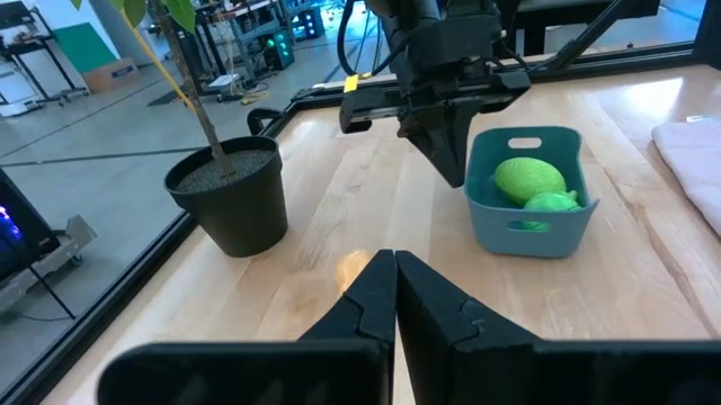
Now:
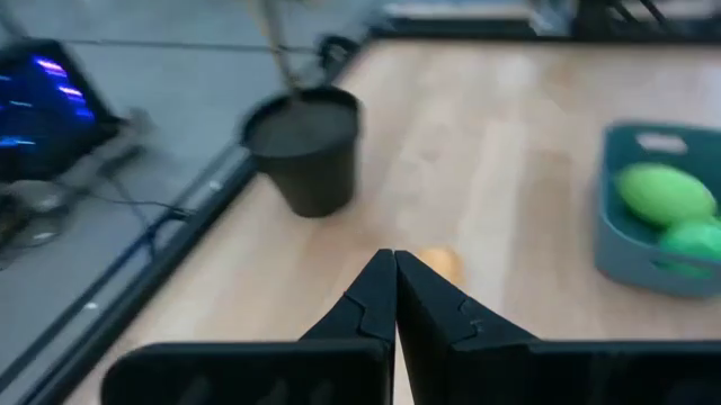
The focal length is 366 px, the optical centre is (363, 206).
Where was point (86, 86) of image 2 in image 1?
[16, 202]
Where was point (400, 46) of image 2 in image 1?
[321, 111]
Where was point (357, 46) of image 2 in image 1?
[282, 115]
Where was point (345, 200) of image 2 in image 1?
[278, 239]
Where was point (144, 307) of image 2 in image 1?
[68, 373]
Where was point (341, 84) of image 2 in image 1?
hidden
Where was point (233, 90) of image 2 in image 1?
hidden
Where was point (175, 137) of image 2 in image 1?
[118, 242]
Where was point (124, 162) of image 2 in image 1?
[60, 276]
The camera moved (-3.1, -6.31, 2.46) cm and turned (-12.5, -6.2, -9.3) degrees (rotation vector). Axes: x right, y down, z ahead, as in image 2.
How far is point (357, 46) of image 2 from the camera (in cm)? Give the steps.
Same point in image 1: (282, 115)
Lens distortion: small
Without the rotation = (282, 115) rotated by (12.5, 6.2, 9.3) degrees = (341, 17)
Parallax in y = 17 - 46 = -29 px
Pixels from centre = 17 - 206 = -189 px
Depth = (focal length * move down - pixels from centre * move ahead) / parallax = (366 * (-6.31) - (-189) * 2.46) / (-29) = (-2309.46 - (-464.94)) / (-29) = -1844.52 / (-29) = 63.6 cm
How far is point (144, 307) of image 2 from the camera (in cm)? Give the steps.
Same point in image 1: (68, 373)
Lens distortion: small
Without the rotation = (68, 373) rotated by (12.5, 6.2, 9.3) degrees = (128, 236)
Parallax in y = 236 - 307 = -71 px
Pixels from centre = 236 - 206 = 30 px
Depth = (focal length * move down - pixels from centre * move ahead) / parallax = (366 * (-6.31) - 30 * 2.46) / (-71) = (-2309.46 - 73.8) / (-71) = -2383.26 / (-71) = 33.6 cm
